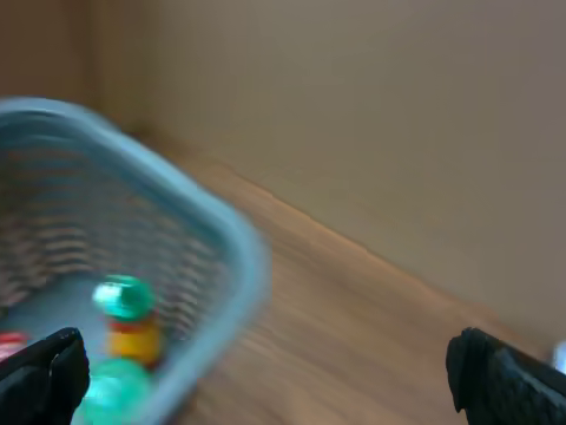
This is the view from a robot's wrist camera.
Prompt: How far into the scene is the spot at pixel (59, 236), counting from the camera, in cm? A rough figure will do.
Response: Looks like 45 cm.

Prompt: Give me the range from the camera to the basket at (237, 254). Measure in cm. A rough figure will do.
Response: That's 30 cm.

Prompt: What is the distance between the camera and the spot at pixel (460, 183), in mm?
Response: The camera is 537 mm from the spot at pixel (460, 183).

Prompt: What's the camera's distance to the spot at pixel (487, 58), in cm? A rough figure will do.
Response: I'd estimate 43 cm.

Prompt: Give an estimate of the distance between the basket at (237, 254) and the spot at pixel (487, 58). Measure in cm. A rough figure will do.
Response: That's roughly 36 cm.

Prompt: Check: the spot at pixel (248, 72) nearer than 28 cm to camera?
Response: Nope

